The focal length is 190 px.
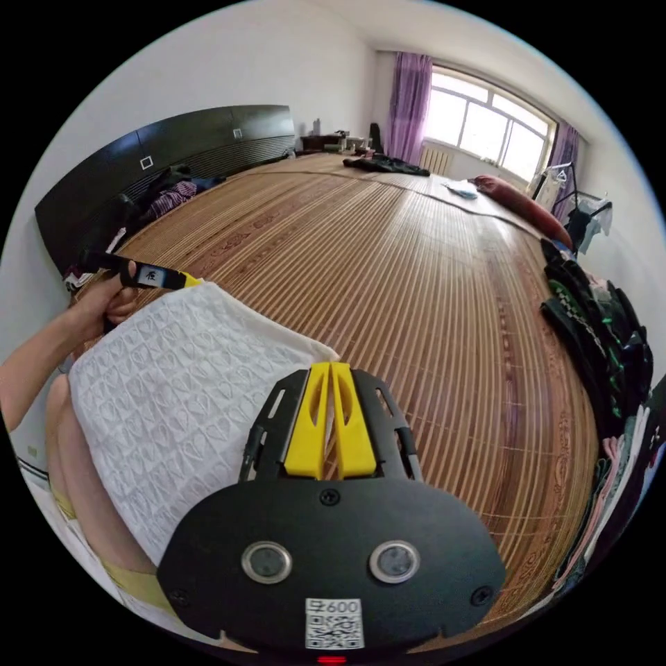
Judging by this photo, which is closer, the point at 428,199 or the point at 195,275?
the point at 195,275

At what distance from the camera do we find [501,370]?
29.2cm

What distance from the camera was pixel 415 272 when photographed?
17.33 inches

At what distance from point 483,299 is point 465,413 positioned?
0.32 meters

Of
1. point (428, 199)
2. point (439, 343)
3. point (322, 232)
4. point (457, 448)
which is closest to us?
point (457, 448)

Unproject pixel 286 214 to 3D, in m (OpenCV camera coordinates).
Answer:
(-0.153, -0.474, 0.628)

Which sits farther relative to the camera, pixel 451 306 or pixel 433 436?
pixel 451 306

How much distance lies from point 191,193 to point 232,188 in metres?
0.34

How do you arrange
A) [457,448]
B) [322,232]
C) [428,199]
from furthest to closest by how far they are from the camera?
[428,199] → [322,232] → [457,448]

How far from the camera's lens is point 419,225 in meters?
0.59

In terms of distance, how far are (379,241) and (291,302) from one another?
33.1 centimetres

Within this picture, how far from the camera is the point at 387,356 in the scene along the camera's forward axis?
0.32 meters

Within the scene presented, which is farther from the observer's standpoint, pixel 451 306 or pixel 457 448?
pixel 451 306

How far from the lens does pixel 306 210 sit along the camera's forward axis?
639 mm

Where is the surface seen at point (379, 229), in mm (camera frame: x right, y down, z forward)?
(164, -361, 557)

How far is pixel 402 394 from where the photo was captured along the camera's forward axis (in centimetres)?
28.0

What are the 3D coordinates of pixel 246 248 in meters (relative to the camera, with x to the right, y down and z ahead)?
(-0.237, -0.271, 0.504)

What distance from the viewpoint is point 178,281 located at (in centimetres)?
35.4

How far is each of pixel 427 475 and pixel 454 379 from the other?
0.16 metres

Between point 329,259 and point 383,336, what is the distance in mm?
252

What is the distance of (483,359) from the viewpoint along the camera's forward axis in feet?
1.02

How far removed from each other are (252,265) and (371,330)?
0.34 meters

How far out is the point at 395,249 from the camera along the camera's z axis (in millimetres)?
492
